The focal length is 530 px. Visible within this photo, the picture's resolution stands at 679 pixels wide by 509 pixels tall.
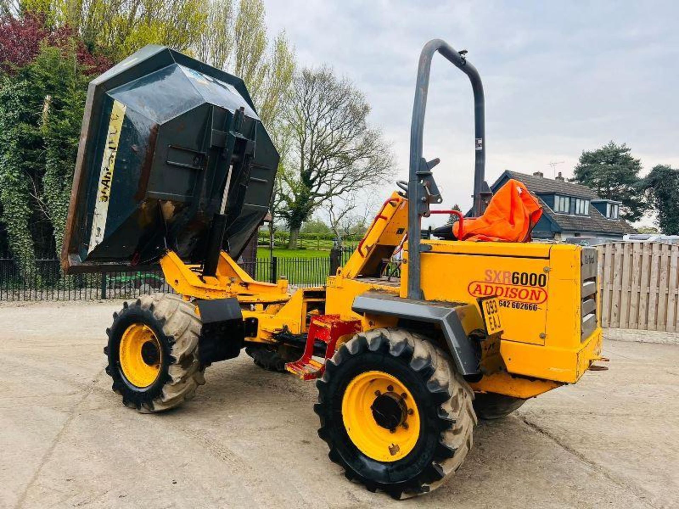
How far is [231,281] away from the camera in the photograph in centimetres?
597

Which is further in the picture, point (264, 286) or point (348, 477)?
point (264, 286)

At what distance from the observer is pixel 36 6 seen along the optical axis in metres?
16.2

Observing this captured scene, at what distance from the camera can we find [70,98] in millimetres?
13367

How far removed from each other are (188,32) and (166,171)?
1646cm

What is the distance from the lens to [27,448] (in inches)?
163

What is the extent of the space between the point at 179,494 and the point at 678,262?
970cm

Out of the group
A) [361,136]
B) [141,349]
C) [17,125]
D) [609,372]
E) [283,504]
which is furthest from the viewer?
[361,136]

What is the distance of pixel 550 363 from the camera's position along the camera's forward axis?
346 cm

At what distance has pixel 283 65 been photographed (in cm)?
2484

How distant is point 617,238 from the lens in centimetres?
3928

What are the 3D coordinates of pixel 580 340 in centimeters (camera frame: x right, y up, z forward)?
(161, -57, 352)

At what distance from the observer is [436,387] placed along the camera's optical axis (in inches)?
133

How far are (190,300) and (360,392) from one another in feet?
9.40

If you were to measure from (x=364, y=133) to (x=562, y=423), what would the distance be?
28.6 meters

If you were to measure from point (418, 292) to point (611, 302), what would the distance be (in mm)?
8066

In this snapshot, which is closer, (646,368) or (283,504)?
(283,504)

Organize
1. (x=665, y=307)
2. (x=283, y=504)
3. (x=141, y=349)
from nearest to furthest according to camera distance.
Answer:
(x=283, y=504) < (x=141, y=349) < (x=665, y=307)

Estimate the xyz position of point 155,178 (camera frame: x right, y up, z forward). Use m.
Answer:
(-1.73, 0.72, 4.95)

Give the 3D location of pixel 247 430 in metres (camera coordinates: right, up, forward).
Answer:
(-0.82, -1.56, 4.68)

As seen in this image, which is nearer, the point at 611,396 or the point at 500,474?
the point at 500,474

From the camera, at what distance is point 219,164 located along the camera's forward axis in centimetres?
539

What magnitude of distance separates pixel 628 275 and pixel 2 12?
60.4 feet
